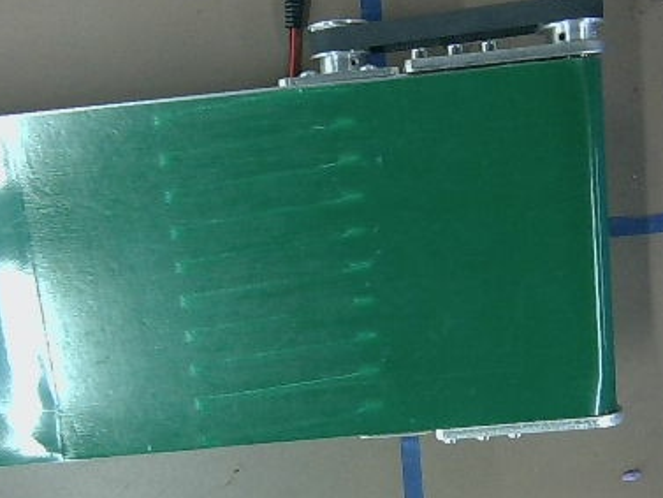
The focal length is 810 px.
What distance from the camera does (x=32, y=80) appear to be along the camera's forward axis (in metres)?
0.410

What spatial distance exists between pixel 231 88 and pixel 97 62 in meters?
0.066

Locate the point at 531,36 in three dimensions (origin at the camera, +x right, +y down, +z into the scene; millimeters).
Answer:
(85, -89, 347)

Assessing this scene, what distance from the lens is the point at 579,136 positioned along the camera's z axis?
33.0 cm

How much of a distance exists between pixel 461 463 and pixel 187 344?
16.6 cm

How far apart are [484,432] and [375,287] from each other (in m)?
0.078

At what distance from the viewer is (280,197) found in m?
0.337

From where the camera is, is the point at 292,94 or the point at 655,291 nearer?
the point at 292,94

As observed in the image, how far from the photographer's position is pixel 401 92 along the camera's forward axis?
1.084 feet

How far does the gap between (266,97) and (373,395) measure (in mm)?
131

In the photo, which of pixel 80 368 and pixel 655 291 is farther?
pixel 655 291

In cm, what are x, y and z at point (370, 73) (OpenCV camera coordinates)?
(1.6, -7.1, 33.4)

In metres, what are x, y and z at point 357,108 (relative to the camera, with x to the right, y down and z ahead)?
(0.011, -0.056, 0.332)

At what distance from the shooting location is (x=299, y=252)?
0.339 metres

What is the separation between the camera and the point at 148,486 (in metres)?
0.429

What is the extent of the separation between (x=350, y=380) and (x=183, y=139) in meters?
0.121

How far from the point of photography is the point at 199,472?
427 millimetres

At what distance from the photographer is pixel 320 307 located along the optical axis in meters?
0.341

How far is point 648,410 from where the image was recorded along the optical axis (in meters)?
0.411

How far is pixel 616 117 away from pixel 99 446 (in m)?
0.286

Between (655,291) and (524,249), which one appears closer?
(524,249)
